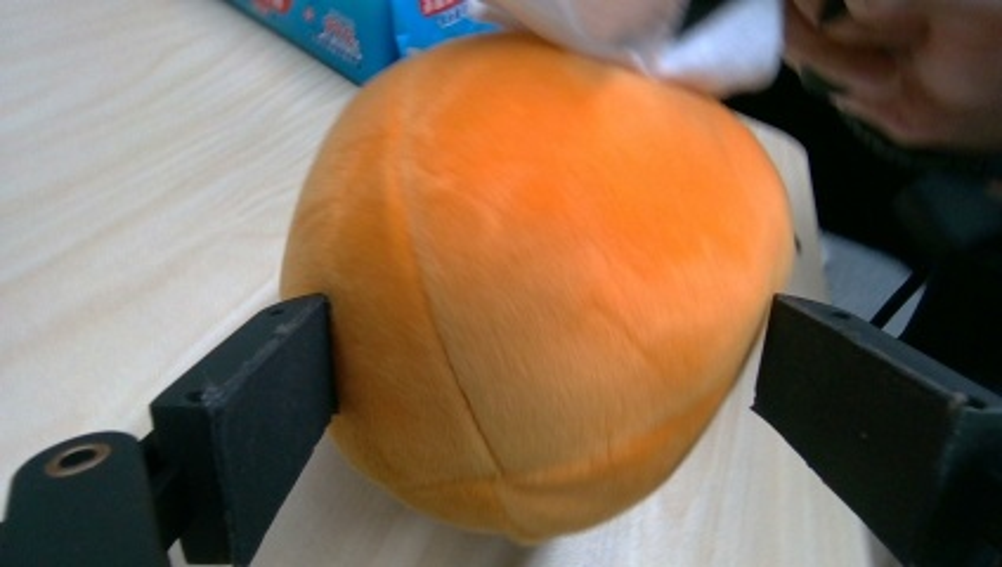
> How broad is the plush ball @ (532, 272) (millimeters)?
The plush ball @ (532, 272) has a width of 81 mm.
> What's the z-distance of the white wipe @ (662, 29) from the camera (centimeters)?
The white wipe @ (662, 29) lies at roughly 10.0 cm from the camera.
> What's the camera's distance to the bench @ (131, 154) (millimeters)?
Relative to the camera, the bench @ (131, 154) sits at a depth of 208 mm.
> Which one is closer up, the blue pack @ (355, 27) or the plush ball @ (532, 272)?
Depth-wise, of the blue pack @ (355, 27) and the plush ball @ (532, 272), the nearer is the plush ball.
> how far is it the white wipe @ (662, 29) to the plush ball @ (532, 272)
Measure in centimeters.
The distance of the white wipe @ (662, 29) from the plush ball @ (532, 272) is about 5.8 cm.
